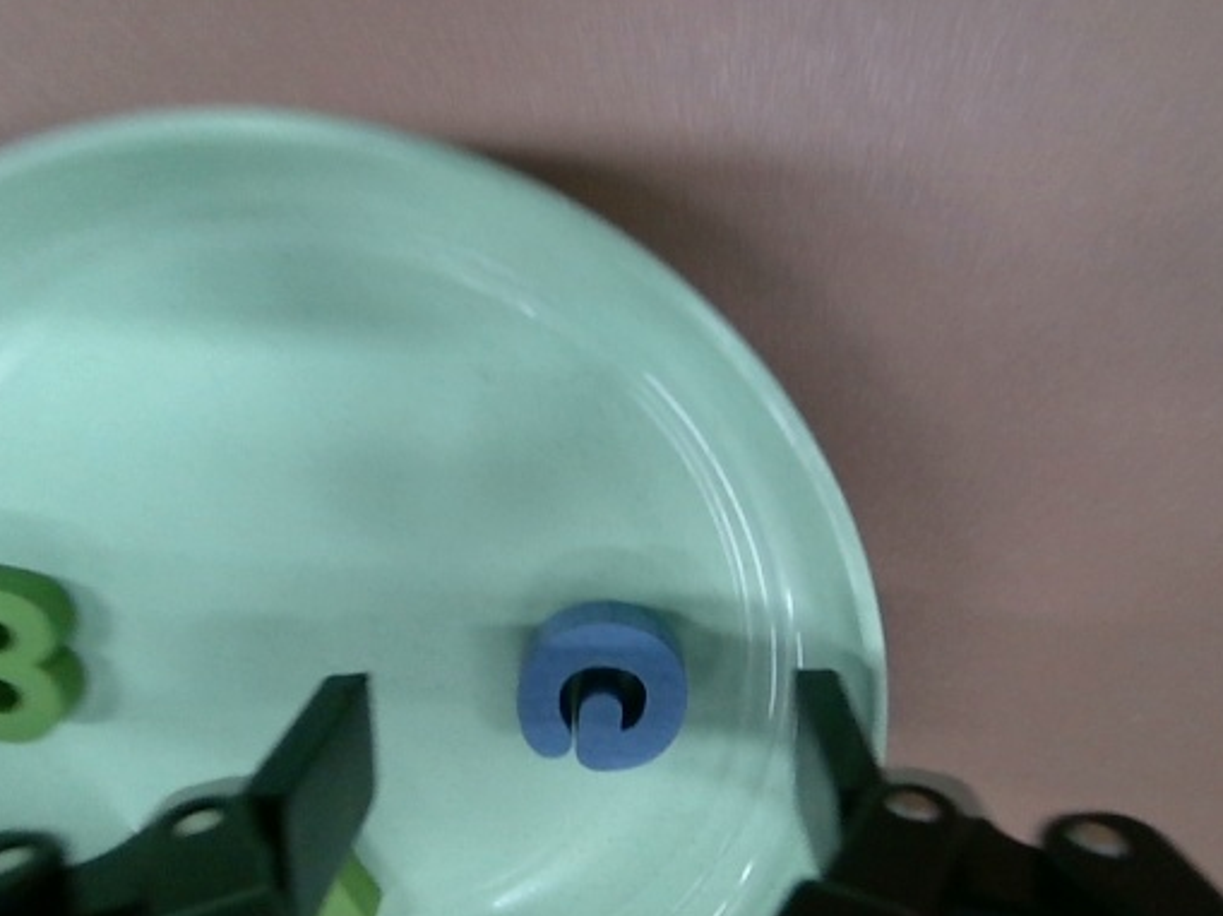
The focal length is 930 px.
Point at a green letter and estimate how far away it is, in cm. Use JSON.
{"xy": [8, 676], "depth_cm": 16.9}
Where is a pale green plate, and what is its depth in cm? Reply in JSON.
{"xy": [313, 393], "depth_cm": 16.2}
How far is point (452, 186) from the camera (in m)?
0.14
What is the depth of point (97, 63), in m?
0.15
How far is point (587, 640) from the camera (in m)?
0.17
